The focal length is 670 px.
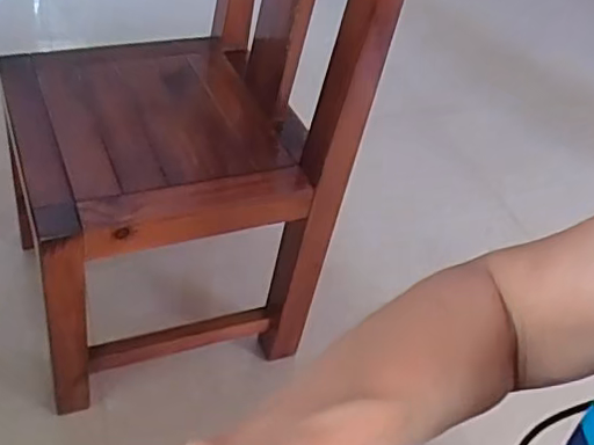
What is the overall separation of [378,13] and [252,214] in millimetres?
308

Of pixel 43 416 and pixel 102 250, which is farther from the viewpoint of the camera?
pixel 43 416

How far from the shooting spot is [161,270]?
130.4cm

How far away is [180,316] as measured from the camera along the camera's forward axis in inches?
54.63

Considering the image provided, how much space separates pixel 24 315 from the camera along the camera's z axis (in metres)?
1.159

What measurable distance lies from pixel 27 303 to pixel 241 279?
1.412 ft

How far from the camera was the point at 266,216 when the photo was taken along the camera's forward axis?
92.7 cm

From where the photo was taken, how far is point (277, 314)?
1.161 meters

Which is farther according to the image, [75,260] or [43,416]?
[43,416]

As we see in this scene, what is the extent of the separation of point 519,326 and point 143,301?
3.505ft

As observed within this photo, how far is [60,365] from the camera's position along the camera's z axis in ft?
3.176

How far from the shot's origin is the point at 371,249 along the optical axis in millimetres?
1597

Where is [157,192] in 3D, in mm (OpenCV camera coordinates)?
(-187, -40, 862)

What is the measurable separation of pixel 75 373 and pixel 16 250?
387mm

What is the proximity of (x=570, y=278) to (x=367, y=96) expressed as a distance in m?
0.589

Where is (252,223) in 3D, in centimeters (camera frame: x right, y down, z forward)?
(-6.6, -0.1, 92.2)

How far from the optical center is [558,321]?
339mm

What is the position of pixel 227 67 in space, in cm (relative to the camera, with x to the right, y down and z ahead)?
(-12.4, -27.1, 114.1)

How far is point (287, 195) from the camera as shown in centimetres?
93.5

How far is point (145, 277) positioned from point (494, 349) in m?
1.034
